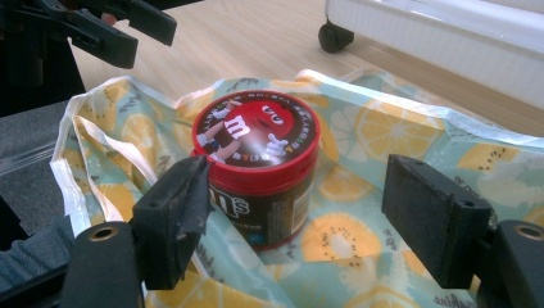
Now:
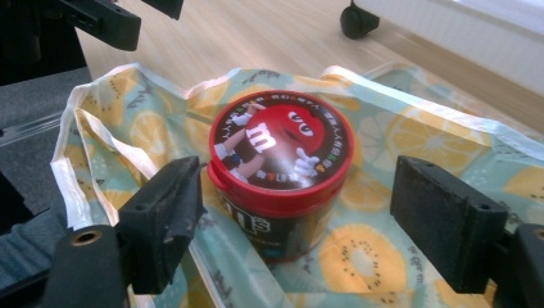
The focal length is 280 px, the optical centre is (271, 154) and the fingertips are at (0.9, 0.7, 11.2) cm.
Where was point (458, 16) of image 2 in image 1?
[427, 28]
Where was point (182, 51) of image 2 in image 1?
[173, 70]
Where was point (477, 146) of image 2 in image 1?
[434, 131]
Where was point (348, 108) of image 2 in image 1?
[319, 106]
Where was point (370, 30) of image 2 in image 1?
[346, 44]
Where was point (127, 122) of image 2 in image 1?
[119, 125]
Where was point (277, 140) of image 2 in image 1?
[251, 128]
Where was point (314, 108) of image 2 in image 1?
[286, 102]
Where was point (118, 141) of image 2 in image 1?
[111, 139]
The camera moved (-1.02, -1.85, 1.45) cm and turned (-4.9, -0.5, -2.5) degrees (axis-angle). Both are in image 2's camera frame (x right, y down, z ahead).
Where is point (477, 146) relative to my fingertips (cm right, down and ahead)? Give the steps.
Same point in image 1: (434, 131)
Lens distortion: small
Without the rotation = (434, 131) rotated by (4.9, 0.5, 2.5) degrees = (440, 114)
Disparity in x = 440 - 477 = -37 px
Pixels from centre = 440 - 271 = 169 px
Depth = (focal length · move right - pixels from centre · move ahead) / disparity = (280 · (-1.02) - 169 · 1.45) / (-37) = (-285.6 - 245.05) / (-37) = -530.65 / (-37) = 14.3 cm
Right of the camera = (x - centre x) · depth / focal length = (477 - 271) · 14.3 / 280 = 10.5 cm
Down from the camera = (y - centre y) · depth / focal length = (146 - 154) · 14.3 / 280 = -0.4 cm
From the fingertips = (right, down, depth) - fingertips = (10.5, -0.4, 14.3) - (0.9, 0.7, 11.2) = (9.6, -1.1, 3.1) cm
Would the fingertips close on that exact spot? no
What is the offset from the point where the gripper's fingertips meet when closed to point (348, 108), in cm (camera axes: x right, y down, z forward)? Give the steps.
Same point in image 1: (319, 106)
Lens distortion: small
Without the rotation = (319, 106) rotated by (4.9, 0.5, 2.5) degrees = (325, 83)
Disparity in y = 83 - 108 = -25 px
Pixels from centre = 83 - 154 = -71 px
Depth = (focal length · move down - pixels from centre · move ahead) / disparity = (280 · (-1.85) - (-71) · 1.45) / (-25) = (-518 - (-102.95)) / (-25) = -415.05 / (-25) = 16.6 cm
Right of the camera = (x - centre x) · depth / focal length = (348 - 271) · 16.6 / 280 = 4.6 cm
Down from the camera = (y - centre y) · depth / focal length = (108 - 154) · 16.6 / 280 = -2.7 cm
From the fingertips = (right, down, depth) - fingertips = (4.6, -2.7, 16.6) - (0.9, 0.7, 11.2) = (3.7, -3.4, 5.4) cm
Would the fingertips close on that exact spot? no
